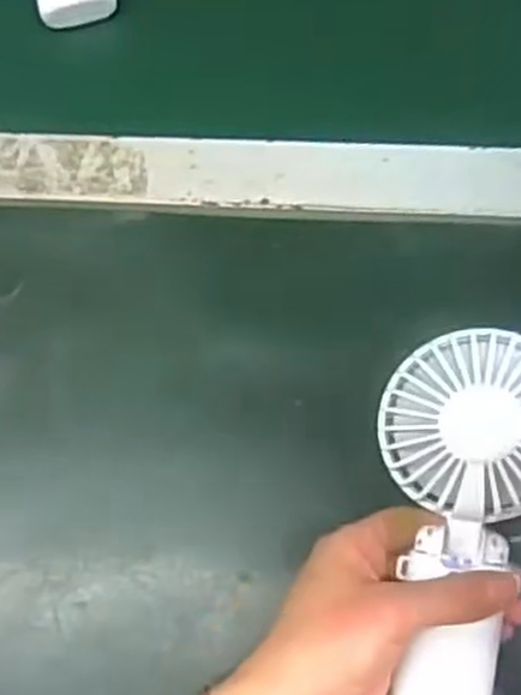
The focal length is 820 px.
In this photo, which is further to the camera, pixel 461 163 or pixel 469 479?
pixel 461 163

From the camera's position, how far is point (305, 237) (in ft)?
1.468

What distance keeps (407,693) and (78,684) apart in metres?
0.160

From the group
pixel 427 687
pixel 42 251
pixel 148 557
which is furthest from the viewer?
pixel 42 251

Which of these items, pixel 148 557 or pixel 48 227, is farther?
pixel 48 227

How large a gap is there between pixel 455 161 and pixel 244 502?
0.710 feet

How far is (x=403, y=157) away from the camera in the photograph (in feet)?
1.546

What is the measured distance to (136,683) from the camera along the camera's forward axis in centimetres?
39.1

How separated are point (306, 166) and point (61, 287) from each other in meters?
0.148

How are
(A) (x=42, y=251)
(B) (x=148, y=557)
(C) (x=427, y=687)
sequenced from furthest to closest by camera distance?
(A) (x=42, y=251) > (B) (x=148, y=557) > (C) (x=427, y=687)

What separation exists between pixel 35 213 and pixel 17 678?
253 mm

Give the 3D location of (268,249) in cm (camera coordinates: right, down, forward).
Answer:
(0.3, -5.1, 45.0)

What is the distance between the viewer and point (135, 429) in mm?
435

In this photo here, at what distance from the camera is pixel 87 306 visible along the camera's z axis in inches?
17.72

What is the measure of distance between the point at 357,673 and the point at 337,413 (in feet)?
0.468

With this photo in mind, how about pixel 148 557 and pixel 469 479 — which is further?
pixel 148 557

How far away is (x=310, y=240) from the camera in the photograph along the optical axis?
1.467 feet

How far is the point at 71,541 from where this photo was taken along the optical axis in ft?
1.363

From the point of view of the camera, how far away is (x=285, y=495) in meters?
0.424

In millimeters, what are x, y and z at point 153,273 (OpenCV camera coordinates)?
(-59, -39, 454)

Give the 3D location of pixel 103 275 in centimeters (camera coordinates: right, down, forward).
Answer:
(-8.7, -3.8, 45.4)

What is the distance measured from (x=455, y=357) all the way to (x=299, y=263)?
0.109 meters

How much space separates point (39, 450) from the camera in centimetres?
42.9
